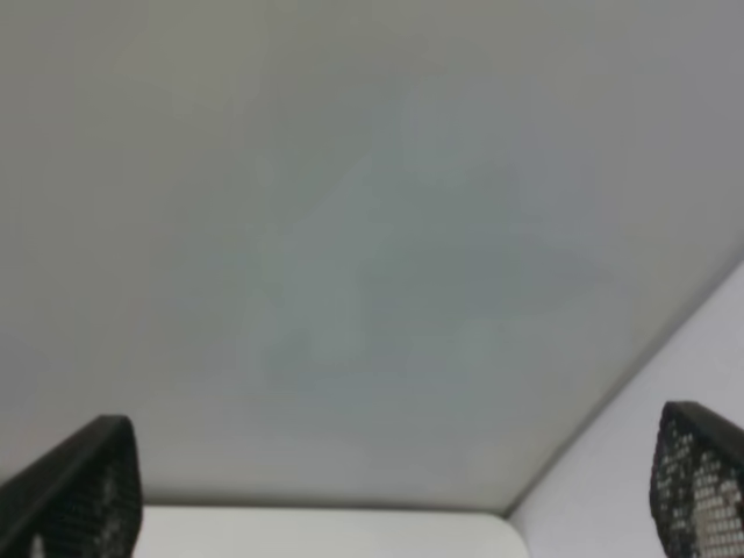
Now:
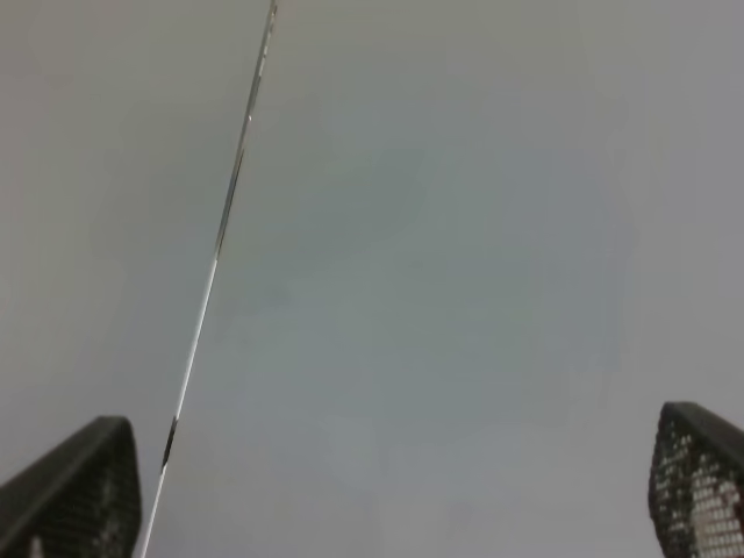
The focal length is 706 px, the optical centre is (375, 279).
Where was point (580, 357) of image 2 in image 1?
out of view
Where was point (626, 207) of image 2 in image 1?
out of view
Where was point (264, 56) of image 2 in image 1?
out of view
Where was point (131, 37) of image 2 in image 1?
out of view
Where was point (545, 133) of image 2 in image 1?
out of view
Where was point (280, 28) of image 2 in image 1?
out of view
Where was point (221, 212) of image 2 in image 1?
out of view
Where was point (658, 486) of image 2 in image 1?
on the gripper
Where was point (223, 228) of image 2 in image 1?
out of view
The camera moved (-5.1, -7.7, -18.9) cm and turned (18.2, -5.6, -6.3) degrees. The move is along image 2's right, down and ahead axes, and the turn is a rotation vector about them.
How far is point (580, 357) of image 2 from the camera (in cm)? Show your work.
In image 1: out of view, so can't triangulate
Depth ≈ 49.7 cm
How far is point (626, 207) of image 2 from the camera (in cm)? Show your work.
In image 1: out of view, so can't triangulate
Depth ≈ 49.2 cm
